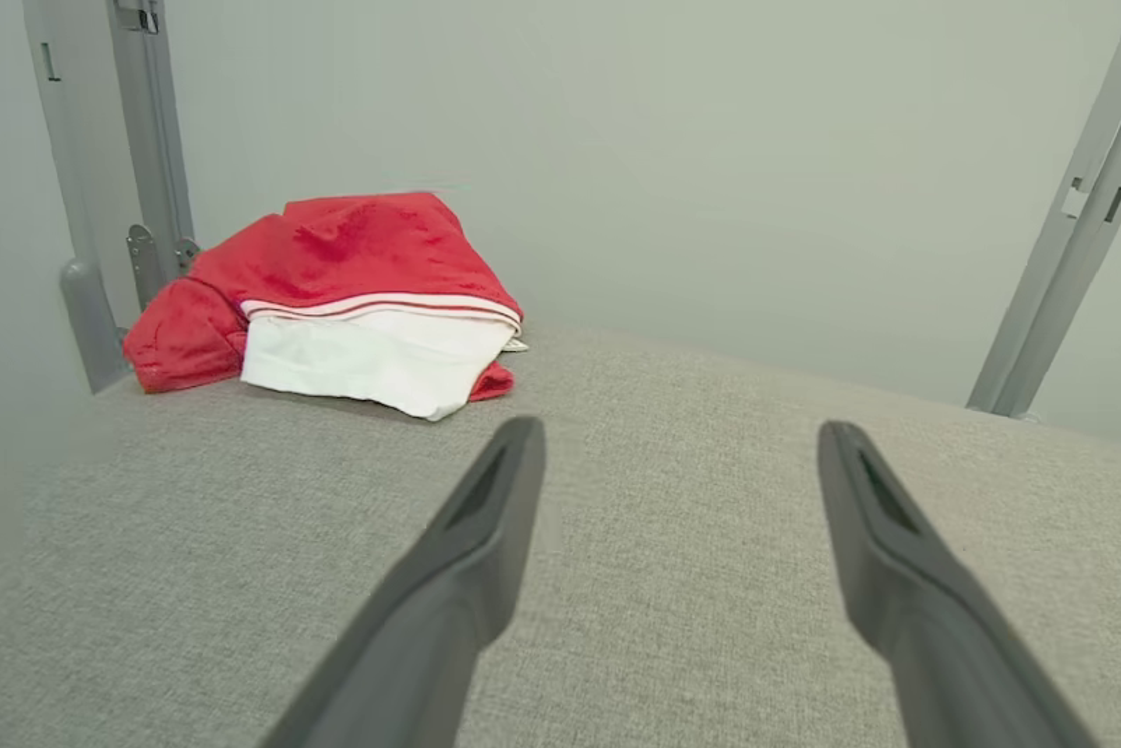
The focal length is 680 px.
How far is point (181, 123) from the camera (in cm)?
76.9
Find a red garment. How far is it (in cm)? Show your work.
Location: (343, 257)
Opposite edges: (146, 311), (478, 254)
Size in pixels = sqrt((478 - 146)^2 + (311 - 254)^2) = 337 px
Actual size: about 19.6 cm
Depth = focal length * actual size / size in pixels = 680 * 19.6 / 337 = 39.5 cm
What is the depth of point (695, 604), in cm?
26.7
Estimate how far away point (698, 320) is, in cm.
78.6
